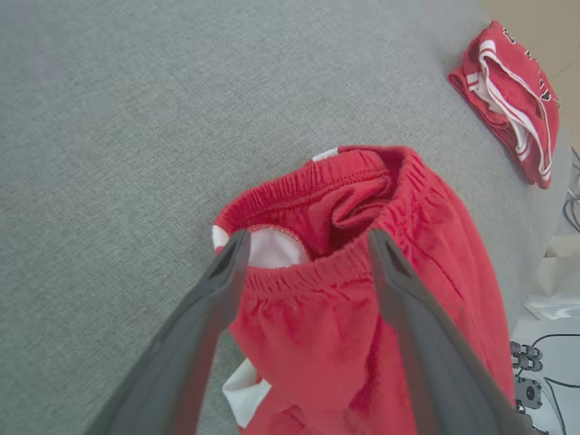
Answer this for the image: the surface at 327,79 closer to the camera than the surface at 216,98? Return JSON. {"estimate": false}
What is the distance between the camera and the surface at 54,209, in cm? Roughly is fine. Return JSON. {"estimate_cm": 15}
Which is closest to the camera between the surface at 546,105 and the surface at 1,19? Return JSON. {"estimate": "surface at 1,19"}
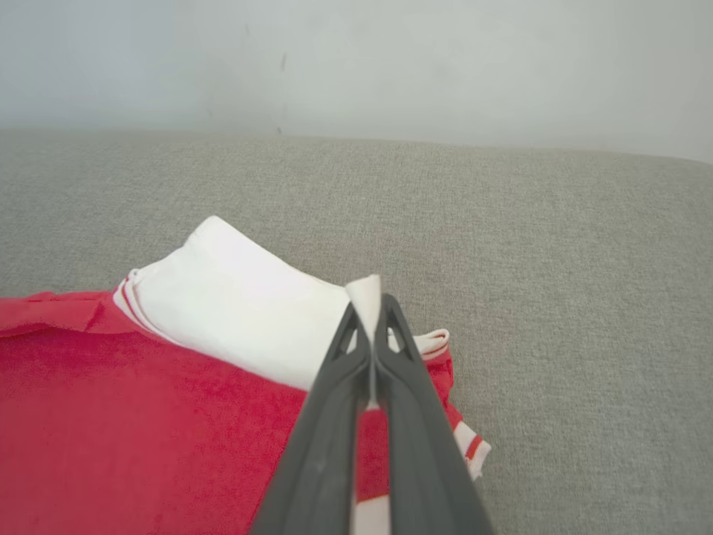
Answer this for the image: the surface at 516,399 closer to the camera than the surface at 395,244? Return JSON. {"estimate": true}
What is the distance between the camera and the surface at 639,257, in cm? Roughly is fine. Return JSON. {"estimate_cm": 23}
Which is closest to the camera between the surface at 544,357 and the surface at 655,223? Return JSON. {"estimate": "surface at 544,357"}
